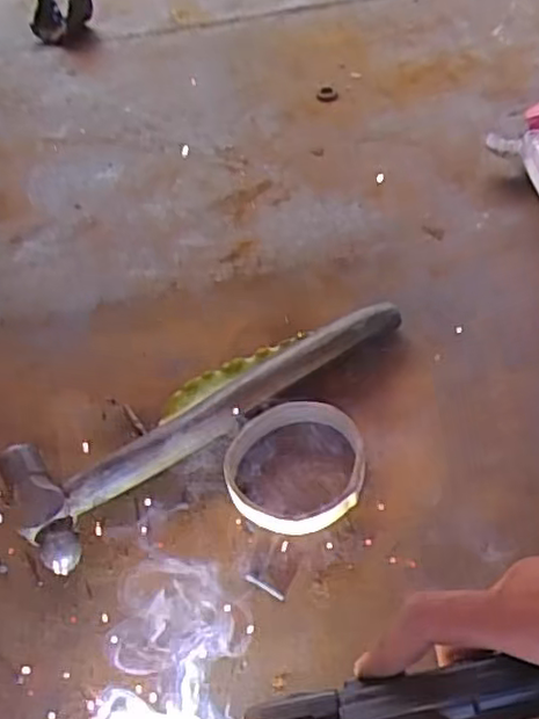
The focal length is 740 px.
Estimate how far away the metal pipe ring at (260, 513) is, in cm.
46.9
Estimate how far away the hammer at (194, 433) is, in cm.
50.0
